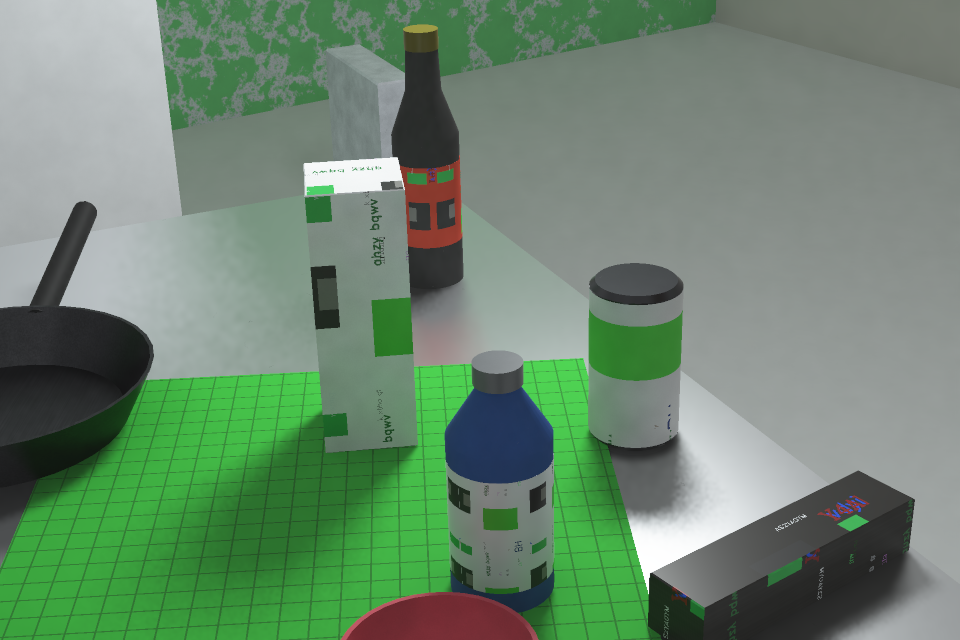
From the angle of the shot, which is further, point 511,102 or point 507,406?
point 511,102

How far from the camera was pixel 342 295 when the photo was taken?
0.99 metres

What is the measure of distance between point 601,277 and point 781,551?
252 millimetres

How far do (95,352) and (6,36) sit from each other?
0.83 meters

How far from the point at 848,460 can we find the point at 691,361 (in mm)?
435

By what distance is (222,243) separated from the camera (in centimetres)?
142.0

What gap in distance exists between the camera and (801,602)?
2.810 ft

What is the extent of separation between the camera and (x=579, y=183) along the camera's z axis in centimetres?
368.8

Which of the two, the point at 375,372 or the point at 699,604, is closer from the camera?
the point at 699,604

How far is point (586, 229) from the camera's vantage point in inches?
133.75

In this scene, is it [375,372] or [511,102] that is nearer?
[375,372]

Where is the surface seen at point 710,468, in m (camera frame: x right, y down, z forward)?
(0.162, 0.104, 1.010)

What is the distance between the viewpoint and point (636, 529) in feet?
3.10

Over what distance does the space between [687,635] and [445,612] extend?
0.14 m

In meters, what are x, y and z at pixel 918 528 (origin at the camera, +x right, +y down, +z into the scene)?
(0.678, 0.322, 2.225)

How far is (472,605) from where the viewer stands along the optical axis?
0.83 meters

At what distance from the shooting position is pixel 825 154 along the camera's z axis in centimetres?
384.4
